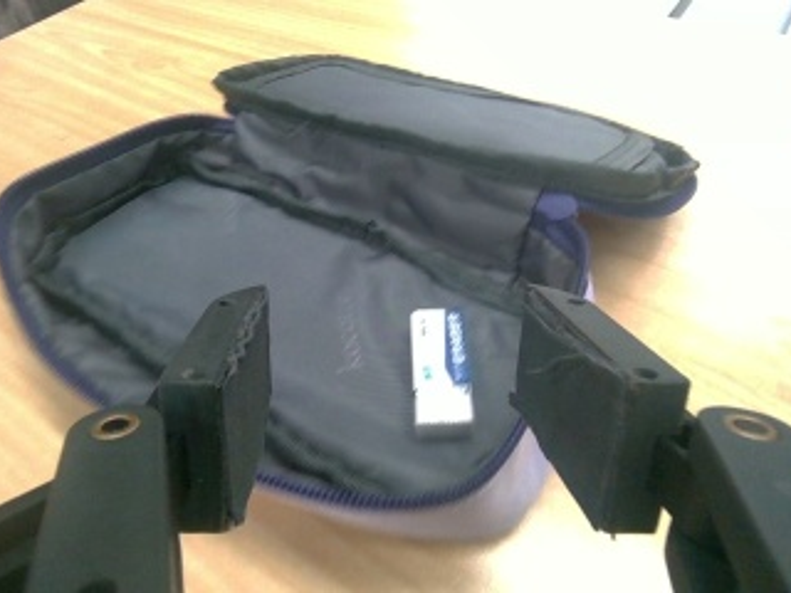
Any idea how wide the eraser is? 17 millimetres
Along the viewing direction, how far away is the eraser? 169 millimetres
